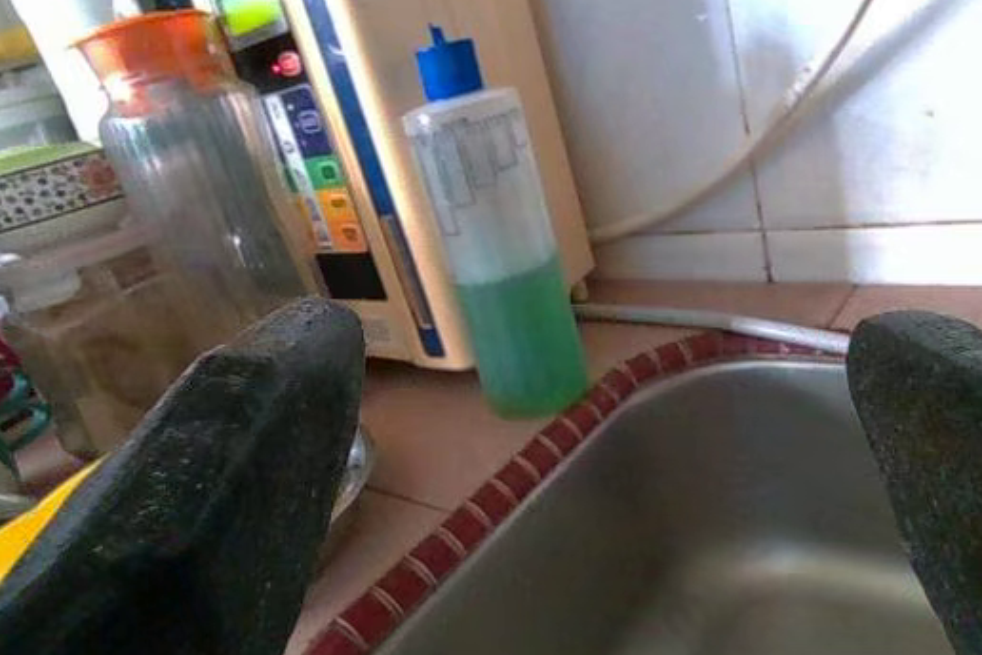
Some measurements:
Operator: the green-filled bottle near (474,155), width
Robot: roughly 2.1 in
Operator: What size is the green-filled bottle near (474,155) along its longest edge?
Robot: roughly 7.9 in
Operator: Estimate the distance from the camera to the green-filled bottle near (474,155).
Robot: roughly 14.2 in
